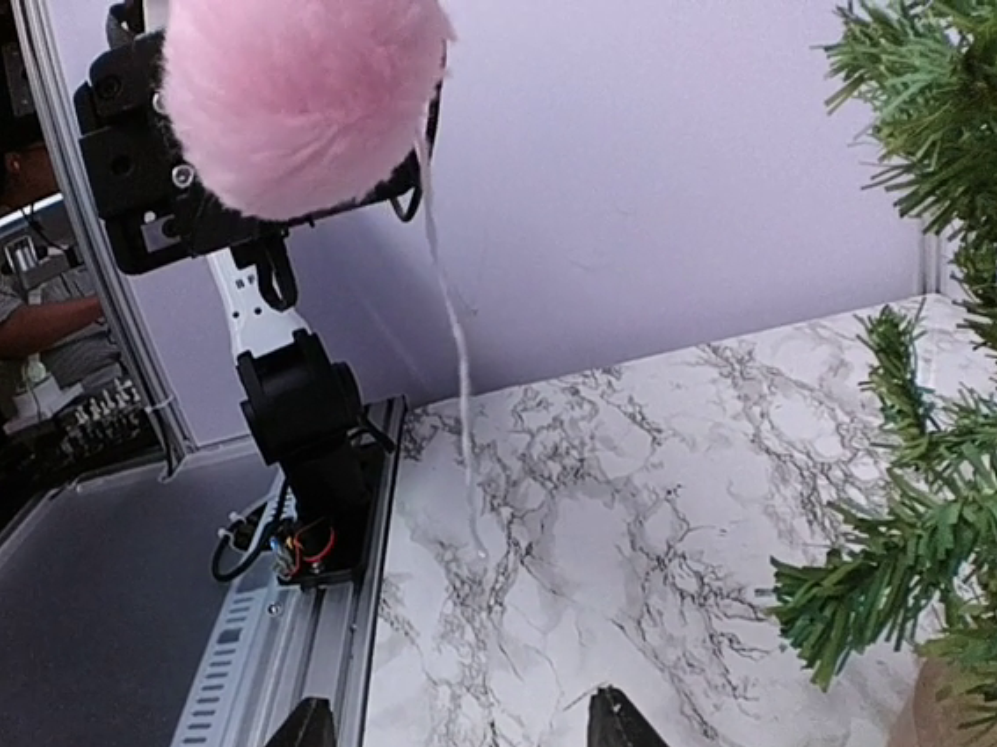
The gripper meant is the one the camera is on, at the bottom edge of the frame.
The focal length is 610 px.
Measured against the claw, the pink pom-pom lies left.
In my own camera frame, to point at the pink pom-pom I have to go up.
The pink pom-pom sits 0.066 m from the camera.
